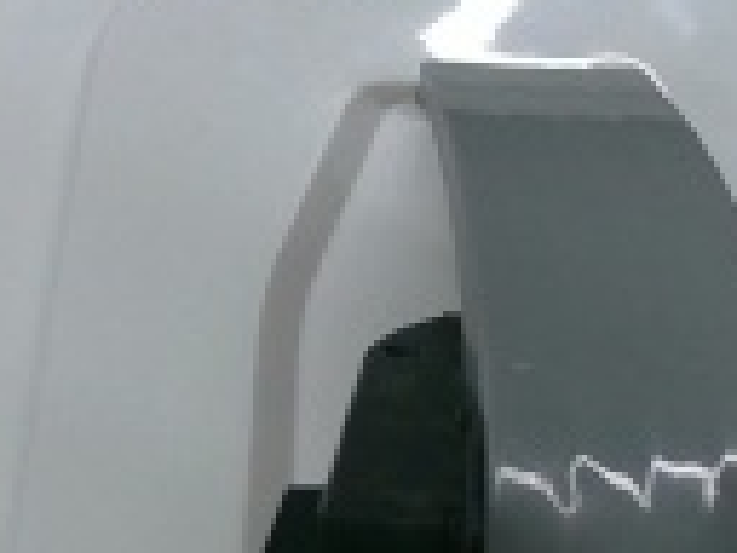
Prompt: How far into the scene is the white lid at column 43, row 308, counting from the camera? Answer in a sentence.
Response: The z-distance from the camera to the white lid at column 43, row 308 is 0.130 meters.

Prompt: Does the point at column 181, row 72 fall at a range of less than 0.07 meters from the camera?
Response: nope

